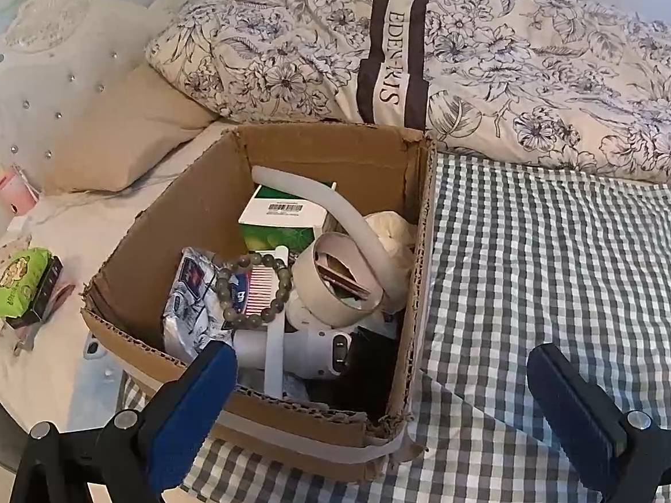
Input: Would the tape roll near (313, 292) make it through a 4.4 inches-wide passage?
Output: yep
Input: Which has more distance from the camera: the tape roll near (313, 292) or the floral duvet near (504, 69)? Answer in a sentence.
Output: Between the floral duvet near (504, 69) and the tape roll near (313, 292), the object deeper in the scene is the floral duvet.
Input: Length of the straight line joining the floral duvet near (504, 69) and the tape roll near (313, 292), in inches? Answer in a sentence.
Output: A straight line from the floral duvet near (504, 69) to the tape roll near (313, 292) would be 24.2 inches long.
